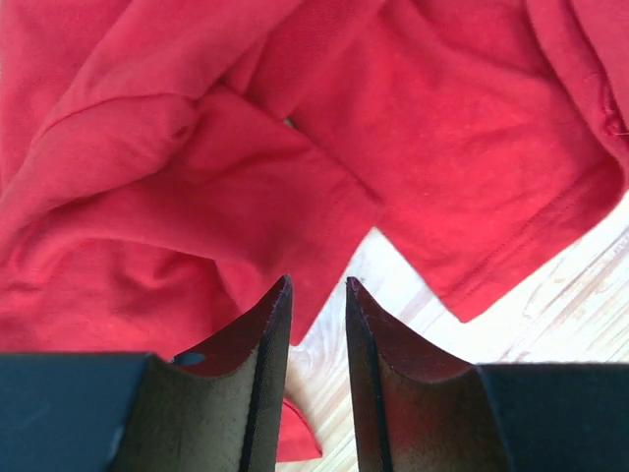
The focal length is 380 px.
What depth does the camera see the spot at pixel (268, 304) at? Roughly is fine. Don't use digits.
twelve centimetres

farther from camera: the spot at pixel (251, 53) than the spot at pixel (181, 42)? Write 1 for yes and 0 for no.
1

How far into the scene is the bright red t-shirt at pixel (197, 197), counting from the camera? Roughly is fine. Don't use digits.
fifteen centimetres

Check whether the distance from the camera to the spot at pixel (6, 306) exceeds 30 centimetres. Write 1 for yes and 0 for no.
0

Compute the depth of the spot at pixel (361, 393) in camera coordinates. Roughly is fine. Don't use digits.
ten centimetres

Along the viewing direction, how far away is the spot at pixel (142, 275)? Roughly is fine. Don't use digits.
sixteen centimetres

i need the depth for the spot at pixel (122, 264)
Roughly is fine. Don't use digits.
sixteen centimetres

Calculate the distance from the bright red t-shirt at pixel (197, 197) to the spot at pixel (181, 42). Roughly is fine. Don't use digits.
six centimetres

